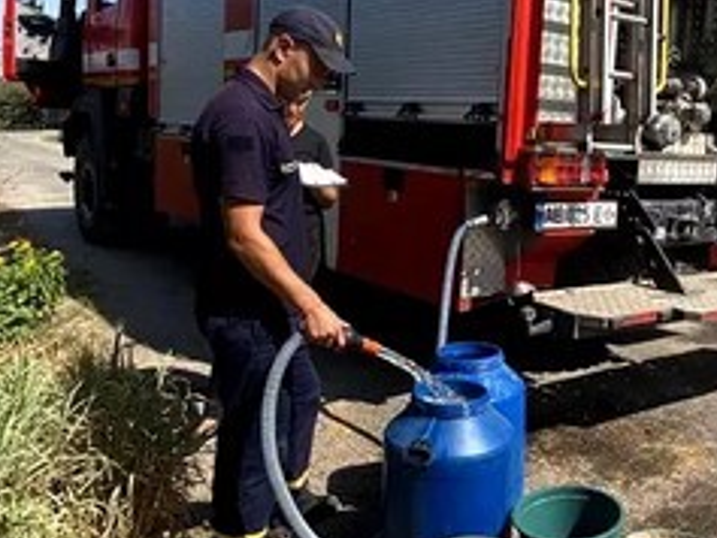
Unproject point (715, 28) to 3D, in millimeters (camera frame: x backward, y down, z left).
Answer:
(-5447, -1517, -2255)

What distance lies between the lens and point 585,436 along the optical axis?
4566mm

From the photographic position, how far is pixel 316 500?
370cm

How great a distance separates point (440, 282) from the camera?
4746 mm

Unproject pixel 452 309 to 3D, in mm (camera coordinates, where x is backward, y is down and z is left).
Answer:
(-4632, 196, -494)

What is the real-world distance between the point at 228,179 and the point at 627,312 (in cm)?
212

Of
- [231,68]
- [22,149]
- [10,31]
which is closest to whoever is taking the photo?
[231,68]

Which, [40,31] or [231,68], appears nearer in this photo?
[231,68]

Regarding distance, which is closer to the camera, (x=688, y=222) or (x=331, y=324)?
(x=331, y=324)

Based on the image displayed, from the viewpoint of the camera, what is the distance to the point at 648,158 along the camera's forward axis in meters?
4.79

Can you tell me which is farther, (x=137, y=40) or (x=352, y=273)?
(x=137, y=40)

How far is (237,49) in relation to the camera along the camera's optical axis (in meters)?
6.88

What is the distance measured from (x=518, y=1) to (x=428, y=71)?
2.46 ft

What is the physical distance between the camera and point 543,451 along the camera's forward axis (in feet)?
14.5

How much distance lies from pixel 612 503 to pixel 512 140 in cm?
187

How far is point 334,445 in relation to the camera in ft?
14.9

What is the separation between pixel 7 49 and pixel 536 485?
27.8 ft

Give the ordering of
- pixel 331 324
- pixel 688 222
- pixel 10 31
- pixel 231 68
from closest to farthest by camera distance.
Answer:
pixel 331 324
pixel 688 222
pixel 231 68
pixel 10 31

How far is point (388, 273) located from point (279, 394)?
2.00 metres

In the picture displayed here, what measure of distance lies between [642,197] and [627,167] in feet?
1.20

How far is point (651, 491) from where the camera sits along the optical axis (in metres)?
3.92

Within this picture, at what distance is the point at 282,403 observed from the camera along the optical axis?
3.38m

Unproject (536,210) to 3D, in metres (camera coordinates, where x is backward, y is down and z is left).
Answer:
(-4.51, -0.30, -0.91)
